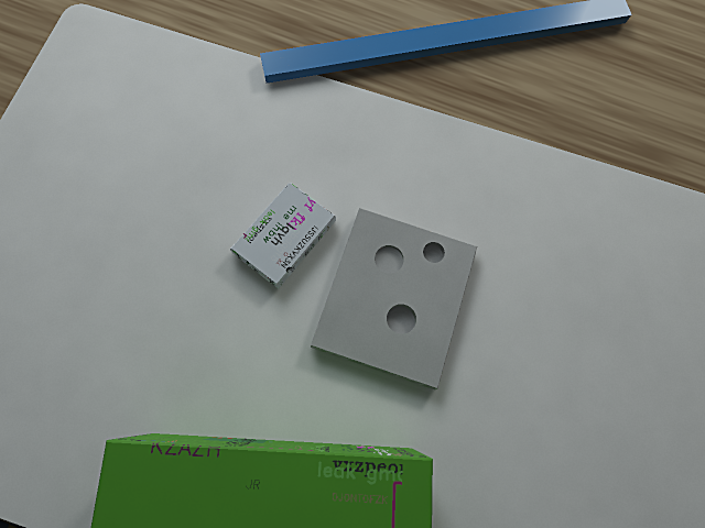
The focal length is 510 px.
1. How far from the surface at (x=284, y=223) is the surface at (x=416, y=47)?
approximately 0.151 meters
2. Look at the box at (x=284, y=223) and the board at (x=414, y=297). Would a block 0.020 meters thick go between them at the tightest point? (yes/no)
no
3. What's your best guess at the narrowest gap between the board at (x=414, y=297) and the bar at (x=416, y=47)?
approximately 0.101 meters
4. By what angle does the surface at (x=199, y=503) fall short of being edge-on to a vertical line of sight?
approximately 90°
